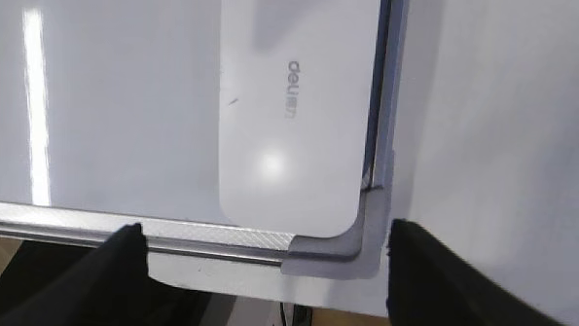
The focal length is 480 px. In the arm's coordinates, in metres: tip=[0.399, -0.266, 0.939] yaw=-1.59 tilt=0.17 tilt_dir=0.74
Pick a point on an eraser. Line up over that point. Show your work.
Eraser: pixel (297, 83)
Spot straight below the gripper: (284, 153)
Error right in the picture ≈ 0.004 m
Error up in the picture ≈ 0.029 m
Picture right, in the arm's axes = (cos(yaw), sin(yaw)) = (cos(-1.59), sin(-1.59)) = (-0.019, -1.000)
Picture up, in the arm's axes = (-sin(yaw), cos(yaw)) = (1.000, -0.019)
Move = error right × picture right + error up × picture up = 0.004 × (-0.019, -1.000) + 0.029 × (1.000, -0.019) = (0.029, -0.005) m
New position = tip + move = (0.399, -0.266) + (0.029, -0.005) = (0.428, -0.271) m
Distance to move = √(0.029² + (-0.005)²) = 0.029 m
Already lined up (within 0.02 m)? 0.029 ≥ 0.02, so no
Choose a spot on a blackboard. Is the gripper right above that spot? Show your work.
Blackboard: pixel (103, 219)
Spot straight below the gripper: (284, 153)
Error right in the picture ≈ -0.097 m
Error up in the picture ≈ -0.051 m
Picture right, in the arm's axes = (cos(yaw), sin(yaw)) = (cos(-1.59), sin(-1.59)) = (-0.019, -1.000)
Picture up, in the arm's axes = (-sin(yaw), cos(yaw)) = (1.000, -0.019)
Move = error right × picture right + error up × picture up = -0.097 × (-0.019, -1.000) + (-0.051) × (1.000, -0.019) = (-0.049, 0.098) m
New position = tip + move = (0.399, -0.266) + (-0.049, 0.098) = (0.350, -0.168) m
Distance to move = √((-0.049)² + 0.098²) = 0.110 m
Lined up (within 0.02 m)? 0.110 ≥ 0.02, so no
